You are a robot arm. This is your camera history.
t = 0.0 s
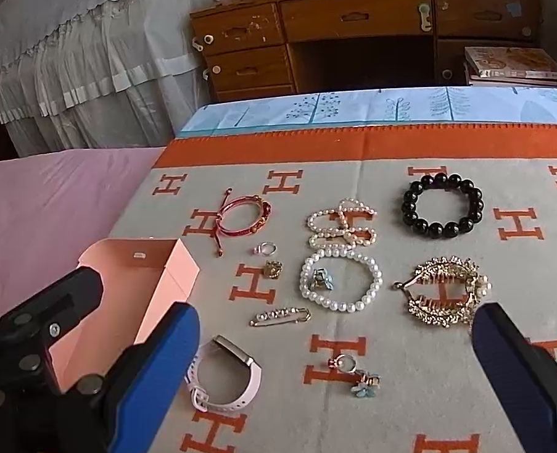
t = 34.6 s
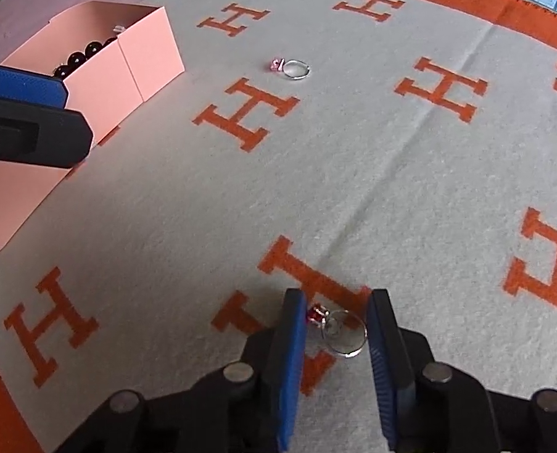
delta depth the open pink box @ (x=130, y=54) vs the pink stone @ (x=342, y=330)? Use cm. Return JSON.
{"result_cm": 6}

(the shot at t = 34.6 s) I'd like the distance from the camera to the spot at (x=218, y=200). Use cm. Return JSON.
{"result_cm": 17}

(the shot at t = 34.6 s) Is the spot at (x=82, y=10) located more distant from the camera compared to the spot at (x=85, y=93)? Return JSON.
{"result": true}

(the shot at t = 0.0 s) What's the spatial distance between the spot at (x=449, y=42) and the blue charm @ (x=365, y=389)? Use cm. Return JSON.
{"result_cm": 108}

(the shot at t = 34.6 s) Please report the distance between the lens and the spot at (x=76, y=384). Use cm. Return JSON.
{"result_cm": 13}

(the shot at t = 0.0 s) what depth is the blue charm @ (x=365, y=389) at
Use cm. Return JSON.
{"result_cm": 26}

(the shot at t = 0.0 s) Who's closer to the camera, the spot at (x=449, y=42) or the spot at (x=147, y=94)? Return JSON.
{"result": "spot at (x=449, y=42)"}

